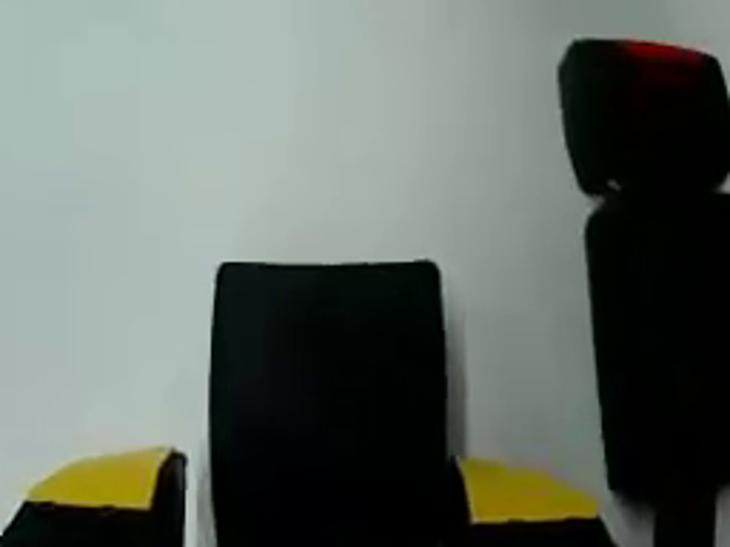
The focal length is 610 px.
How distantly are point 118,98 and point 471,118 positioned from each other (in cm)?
11.7

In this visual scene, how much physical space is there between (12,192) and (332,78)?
11.2cm

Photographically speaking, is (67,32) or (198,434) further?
(67,32)

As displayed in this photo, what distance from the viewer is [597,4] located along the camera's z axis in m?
0.207

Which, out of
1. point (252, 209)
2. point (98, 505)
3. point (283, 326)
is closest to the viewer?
point (98, 505)

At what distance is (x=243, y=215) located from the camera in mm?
172

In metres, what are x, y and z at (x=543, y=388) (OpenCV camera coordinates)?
(0.048, 0.032, 0.157)

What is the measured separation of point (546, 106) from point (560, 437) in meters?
0.104

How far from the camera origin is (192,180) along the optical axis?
0.175 metres

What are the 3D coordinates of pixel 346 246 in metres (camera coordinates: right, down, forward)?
(-0.005, -0.007, 0.169)

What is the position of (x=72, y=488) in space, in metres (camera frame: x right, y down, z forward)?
(-0.048, 0.039, 0.091)

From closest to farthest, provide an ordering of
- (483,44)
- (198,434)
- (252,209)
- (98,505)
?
(98,505), (198,434), (252,209), (483,44)

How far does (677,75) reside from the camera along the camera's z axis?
156 millimetres

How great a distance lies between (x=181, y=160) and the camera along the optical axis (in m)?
0.177

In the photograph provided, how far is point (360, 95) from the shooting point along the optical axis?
0.187 meters

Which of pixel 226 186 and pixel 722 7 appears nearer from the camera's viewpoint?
pixel 226 186

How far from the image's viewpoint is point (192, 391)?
153 millimetres

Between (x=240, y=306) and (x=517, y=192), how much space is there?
9.2 centimetres

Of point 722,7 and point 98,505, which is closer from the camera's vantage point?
point 98,505

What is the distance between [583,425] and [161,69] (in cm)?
17.2

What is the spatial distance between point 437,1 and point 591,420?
150mm

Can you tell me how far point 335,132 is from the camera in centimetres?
18.2

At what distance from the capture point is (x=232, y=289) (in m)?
0.130
